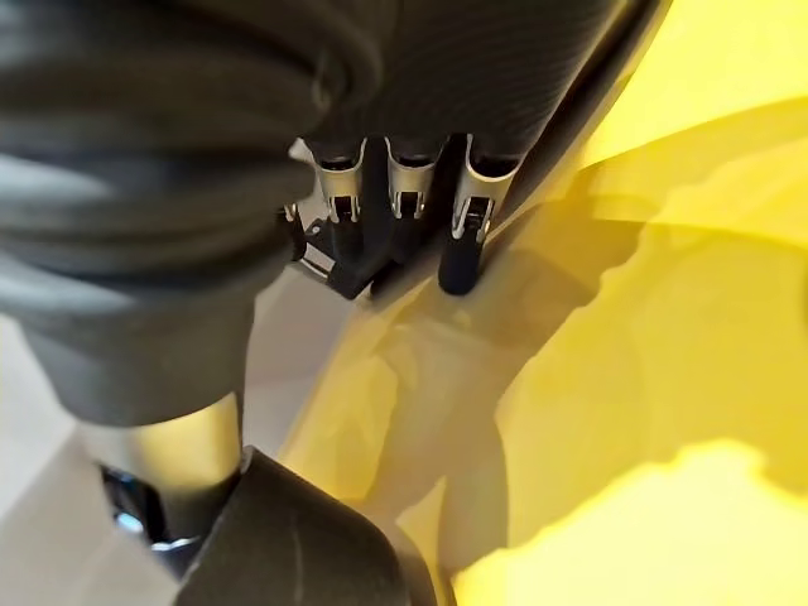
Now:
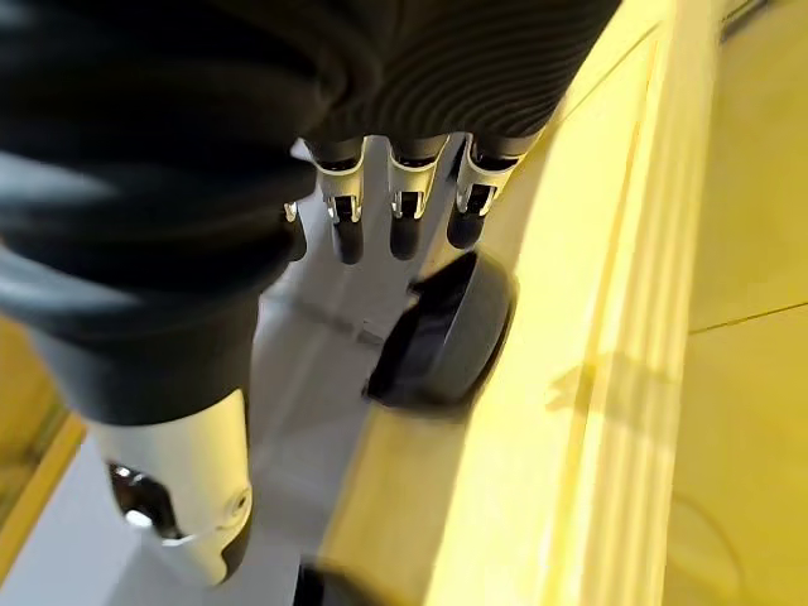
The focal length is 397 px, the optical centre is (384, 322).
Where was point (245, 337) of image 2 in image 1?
on the gripper
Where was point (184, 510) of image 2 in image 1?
on the gripper
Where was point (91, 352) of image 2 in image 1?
on the gripper
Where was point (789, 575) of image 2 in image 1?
out of view
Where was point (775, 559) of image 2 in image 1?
out of view
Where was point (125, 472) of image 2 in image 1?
on the gripper
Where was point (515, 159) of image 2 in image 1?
on the gripper
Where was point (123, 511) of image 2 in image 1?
on the gripper
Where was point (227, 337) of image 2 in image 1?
on the gripper
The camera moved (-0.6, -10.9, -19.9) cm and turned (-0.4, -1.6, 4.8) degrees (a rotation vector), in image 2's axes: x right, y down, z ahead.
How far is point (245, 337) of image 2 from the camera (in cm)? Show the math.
Same point in image 1: it moves with the camera, so can't triangulate
Depth ~ 7.1 cm
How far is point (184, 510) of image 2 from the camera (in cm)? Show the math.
Same point in image 1: it moves with the camera, so can't triangulate
Depth ~ 8.2 cm
